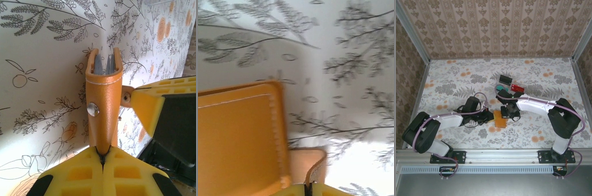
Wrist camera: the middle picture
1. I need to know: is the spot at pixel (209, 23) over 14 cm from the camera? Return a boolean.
False
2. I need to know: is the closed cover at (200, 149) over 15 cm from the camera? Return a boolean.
False
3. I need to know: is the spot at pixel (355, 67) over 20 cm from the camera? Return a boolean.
False
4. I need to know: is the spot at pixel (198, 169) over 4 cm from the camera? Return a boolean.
True
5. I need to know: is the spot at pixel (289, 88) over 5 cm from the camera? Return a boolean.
True
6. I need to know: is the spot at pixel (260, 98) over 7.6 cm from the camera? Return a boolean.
True
